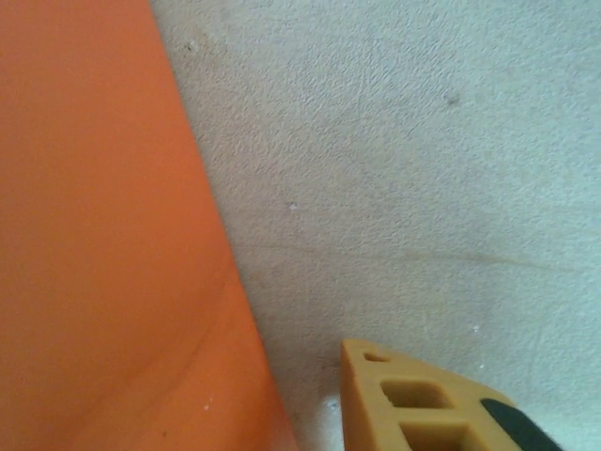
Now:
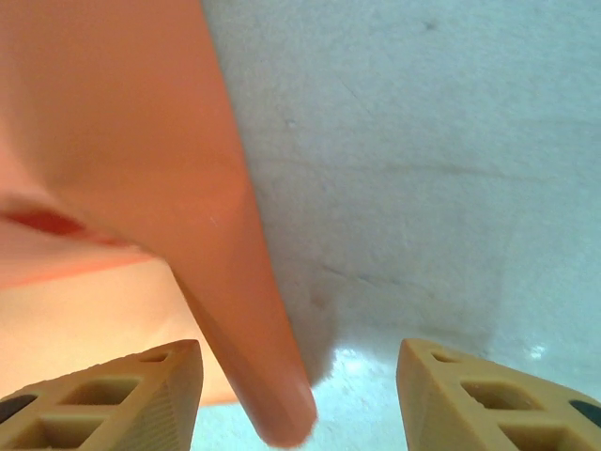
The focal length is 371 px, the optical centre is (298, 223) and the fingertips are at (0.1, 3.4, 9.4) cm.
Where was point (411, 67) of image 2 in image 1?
[432, 146]
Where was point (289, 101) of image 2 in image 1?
[290, 181]
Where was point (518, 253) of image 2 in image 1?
[549, 345]
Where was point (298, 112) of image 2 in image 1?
[300, 193]
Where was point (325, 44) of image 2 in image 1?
[331, 117]
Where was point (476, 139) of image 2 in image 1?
[505, 226]
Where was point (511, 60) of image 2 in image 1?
[543, 141]
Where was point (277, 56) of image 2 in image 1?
[274, 129]
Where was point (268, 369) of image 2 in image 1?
out of view
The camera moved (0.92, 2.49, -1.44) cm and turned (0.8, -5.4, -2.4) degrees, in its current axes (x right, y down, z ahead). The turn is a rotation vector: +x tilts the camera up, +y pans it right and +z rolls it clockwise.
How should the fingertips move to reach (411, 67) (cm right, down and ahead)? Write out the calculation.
In image 1: (432, 146)
Lens distortion: small
Corrected for the turn = (432, 146) rotated by (-0.8, 5.4, 2.4) degrees = (476, 155)
Shift in y = 155 − 67 = 88 px
Pixels from centre = 155 − 223 = -68 px
Depth = (focal length × move down − pixels from centre × move ahead) ÷ shift = (371 × 2.49 − (-68) × (-1.44)) ÷ 88 = (923.79 − 97.92) ÷ 88 = 825.87 ÷ 88 = 9.4 cm
Right of the camera = (x − centre x) × depth ÷ focal length = (411 − 298) × 9.4 ÷ 371 = 2.9 cm
Down from the camera = (y − centre y) × depth ÷ focal length = (67 − 223) × 9.4 ÷ 371 = -4.0 cm
From the fingertips = (right, down, depth) − fingertips = (2.9, -4.0, 9.4) − (0.1, 3.4, 9.4) = (2.8, -7.4, 0.0) cm
Between the fingers? no
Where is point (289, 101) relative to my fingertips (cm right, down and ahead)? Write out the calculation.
In image 1: (290, 181)
Lens distortion: small
Corrected for the turn = (290, 181) rotated by (-0.8, 5.4, 2.4) degrees = (327, 187)
Shift in y = 187 − 101 = 86 px
Pixels from centre = 187 − 223 = -36 px
Depth = (focal length × move down − pixels from centre × move ahead) ÷ shift = (371 × 2.49 − (-36) × (-1.44)) ÷ 86 = (923.79 − 51.84) ÷ 86 = 871.95 ÷ 86 = 10.1 cm
Right of the camera = (x − centre x) × depth ÷ focal length = (289 − 298) × 10.1 ÷ 371 = -0.2 cm
Down from the camera = (y − centre y) × depth ÷ focal length = (101 − 223) × 10.1 ÷ 371 = -3.3 cm
From the fingertips = (right, down, depth) − fingertips = (-0.2, -3.3, 10.1) − (0.1, 3.4, 9.4) = (-0.3, -6.7, 0.7) cm
Between the fingers? no
